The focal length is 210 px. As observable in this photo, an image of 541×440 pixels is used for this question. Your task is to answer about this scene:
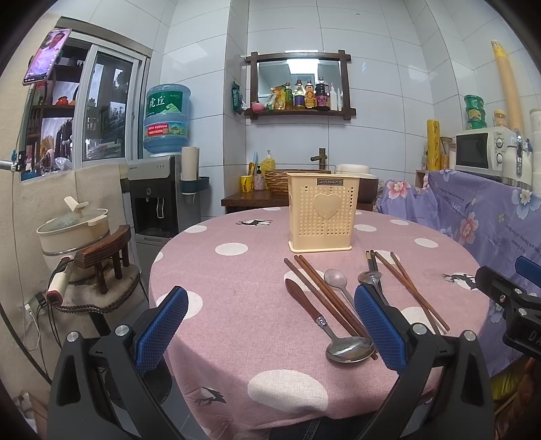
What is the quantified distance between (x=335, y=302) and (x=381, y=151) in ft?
4.536

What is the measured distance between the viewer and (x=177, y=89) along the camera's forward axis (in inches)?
32.50

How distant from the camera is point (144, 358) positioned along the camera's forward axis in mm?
55

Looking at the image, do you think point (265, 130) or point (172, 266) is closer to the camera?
point (172, 266)

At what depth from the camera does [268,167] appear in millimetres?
1373

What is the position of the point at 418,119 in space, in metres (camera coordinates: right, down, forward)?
(1.104, -0.801, 1.105)

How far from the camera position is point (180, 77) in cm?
97.2

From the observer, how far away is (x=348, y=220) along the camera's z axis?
0.400 metres

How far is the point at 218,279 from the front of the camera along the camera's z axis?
0.315 metres

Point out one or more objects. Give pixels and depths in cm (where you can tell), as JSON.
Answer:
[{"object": "wood-handled steel spoon", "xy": [331, 333], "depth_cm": 19.8}, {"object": "small wooden stool", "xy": [105, 257], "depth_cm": 38.7}, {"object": "cream perforated utensil holder", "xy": [323, 217], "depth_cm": 39.3}, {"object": "pink polka-dot cloth", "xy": [237, 298], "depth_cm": 27.0}, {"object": "water dispenser", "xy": [159, 203]}, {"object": "pot", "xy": [73, 227]}]

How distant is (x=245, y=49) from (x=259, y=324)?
1.777m

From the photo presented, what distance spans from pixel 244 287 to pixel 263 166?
3.910 ft

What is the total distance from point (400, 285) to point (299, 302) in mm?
168

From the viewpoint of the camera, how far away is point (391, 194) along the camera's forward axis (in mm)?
910

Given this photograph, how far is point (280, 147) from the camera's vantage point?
4.565 ft

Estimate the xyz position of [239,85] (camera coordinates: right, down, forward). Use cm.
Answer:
(-21.2, -93.9, 113.7)

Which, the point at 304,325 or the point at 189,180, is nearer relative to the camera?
the point at 304,325
